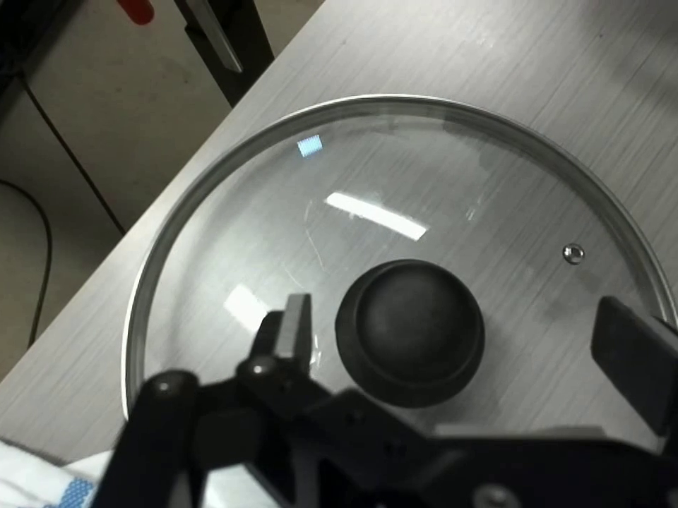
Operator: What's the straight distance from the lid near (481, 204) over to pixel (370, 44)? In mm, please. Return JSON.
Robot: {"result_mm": 108}
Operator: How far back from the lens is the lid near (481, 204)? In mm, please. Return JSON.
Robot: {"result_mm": 259}
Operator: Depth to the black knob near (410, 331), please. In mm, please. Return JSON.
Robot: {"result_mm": 162}
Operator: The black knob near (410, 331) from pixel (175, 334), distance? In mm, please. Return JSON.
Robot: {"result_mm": 143}
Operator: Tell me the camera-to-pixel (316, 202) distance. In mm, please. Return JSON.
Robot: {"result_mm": 267}
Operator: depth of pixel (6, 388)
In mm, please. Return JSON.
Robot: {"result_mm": 262}
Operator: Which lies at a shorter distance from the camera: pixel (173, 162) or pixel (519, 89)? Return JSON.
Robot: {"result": "pixel (519, 89)"}
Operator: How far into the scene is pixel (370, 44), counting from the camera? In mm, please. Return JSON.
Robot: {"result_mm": 282}
